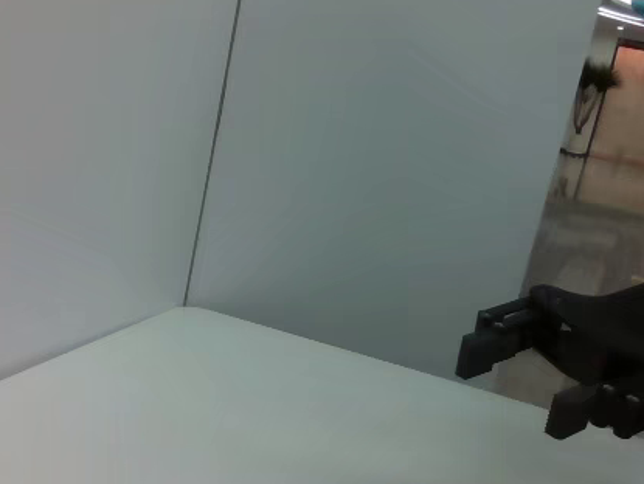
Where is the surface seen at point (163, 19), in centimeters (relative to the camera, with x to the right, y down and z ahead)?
(-12.0, -16.8, 72.1)

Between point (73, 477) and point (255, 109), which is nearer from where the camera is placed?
point (73, 477)

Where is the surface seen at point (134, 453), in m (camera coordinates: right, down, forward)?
(-0.116, 0.131, 0.576)

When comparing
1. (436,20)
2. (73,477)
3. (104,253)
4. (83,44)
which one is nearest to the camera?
(73,477)

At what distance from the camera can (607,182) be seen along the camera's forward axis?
4.204 metres

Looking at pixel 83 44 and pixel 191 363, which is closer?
pixel 83 44

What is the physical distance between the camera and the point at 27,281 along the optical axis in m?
0.644

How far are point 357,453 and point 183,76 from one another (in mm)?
340

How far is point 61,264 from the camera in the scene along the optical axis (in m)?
0.679

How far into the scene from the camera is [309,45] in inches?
33.30

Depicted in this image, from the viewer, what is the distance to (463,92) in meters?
0.851

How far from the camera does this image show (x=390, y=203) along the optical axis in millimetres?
875

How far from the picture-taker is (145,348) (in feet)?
2.500

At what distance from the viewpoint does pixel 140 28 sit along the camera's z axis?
69.7cm

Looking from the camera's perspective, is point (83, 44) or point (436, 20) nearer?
point (83, 44)

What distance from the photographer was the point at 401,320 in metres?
0.901

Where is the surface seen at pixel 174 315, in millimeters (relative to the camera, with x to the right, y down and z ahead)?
(-135, 68, 859)

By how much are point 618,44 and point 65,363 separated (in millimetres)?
3776

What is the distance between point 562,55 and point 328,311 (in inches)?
12.28

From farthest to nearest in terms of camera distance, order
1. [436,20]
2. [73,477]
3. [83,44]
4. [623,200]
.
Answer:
[623,200]
[436,20]
[83,44]
[73,477]

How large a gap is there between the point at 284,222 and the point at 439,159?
0.154 meters

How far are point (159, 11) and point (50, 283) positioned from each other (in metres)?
0.218

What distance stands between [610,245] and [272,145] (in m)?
3.600
